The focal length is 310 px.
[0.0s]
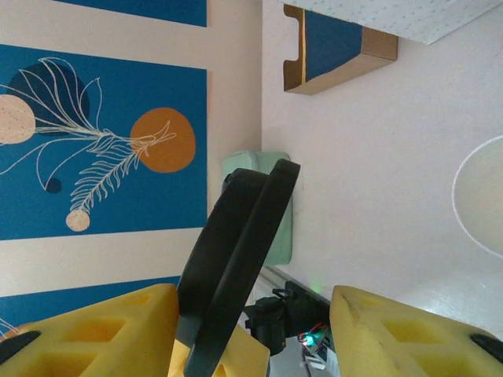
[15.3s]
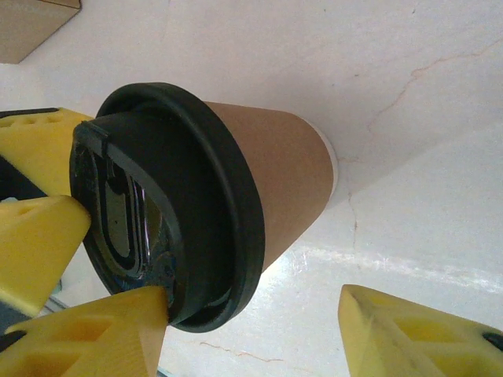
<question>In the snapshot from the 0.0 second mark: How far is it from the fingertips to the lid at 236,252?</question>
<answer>0.018 m</answer>
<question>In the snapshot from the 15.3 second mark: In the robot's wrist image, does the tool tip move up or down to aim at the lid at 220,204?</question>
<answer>up</answer>
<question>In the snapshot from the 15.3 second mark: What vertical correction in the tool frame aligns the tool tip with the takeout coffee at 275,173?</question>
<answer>0.031 m up</answer>
